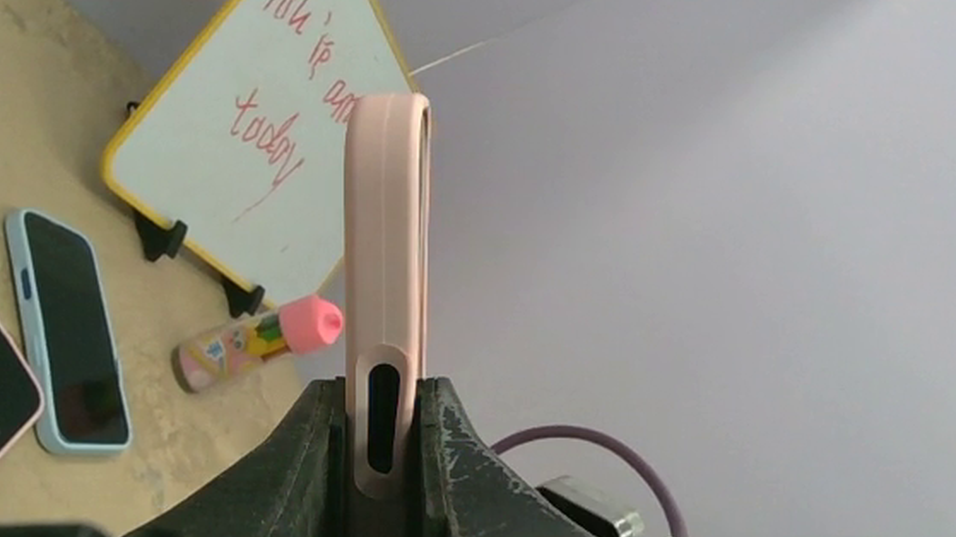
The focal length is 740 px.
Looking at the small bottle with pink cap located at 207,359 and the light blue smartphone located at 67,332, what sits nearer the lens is the light blue smartphone.
